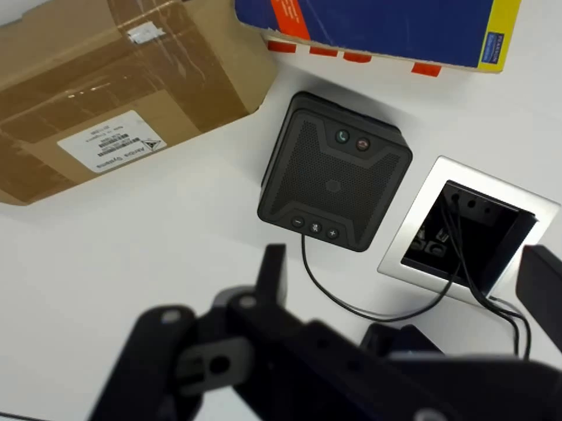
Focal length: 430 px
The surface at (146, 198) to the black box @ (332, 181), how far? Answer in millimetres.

219 mm.

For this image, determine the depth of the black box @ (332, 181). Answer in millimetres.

395 mm.

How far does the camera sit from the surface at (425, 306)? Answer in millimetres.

546 mm.

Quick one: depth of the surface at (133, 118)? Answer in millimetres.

374 mm.

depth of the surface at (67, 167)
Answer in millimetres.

408 mm.

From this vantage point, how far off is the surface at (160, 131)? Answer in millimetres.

390 mm.

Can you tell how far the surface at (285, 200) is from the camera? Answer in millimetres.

401 mm.

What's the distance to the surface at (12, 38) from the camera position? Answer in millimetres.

336 mm.

